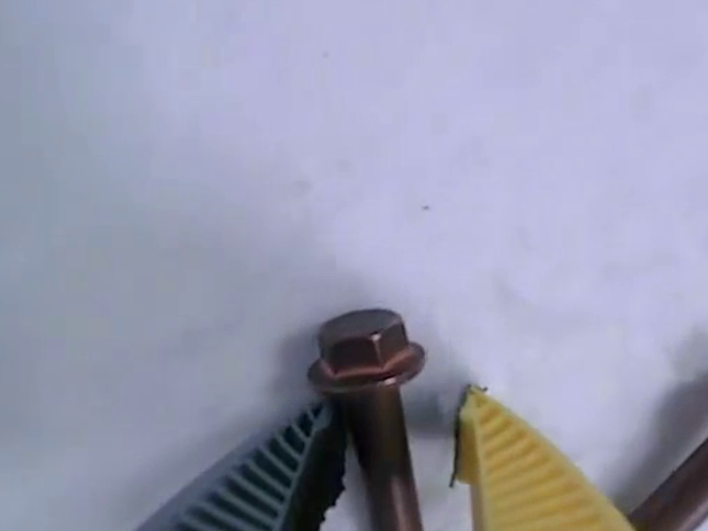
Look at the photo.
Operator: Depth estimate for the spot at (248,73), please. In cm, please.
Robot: 11.1 cm
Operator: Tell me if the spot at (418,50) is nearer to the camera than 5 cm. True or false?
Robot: False
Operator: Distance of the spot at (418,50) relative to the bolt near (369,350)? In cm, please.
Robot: 5.3 cm
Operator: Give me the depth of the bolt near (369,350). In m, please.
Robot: 0.107 m
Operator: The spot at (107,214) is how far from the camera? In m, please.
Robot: 0.115 m
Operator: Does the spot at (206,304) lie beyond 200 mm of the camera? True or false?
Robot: False
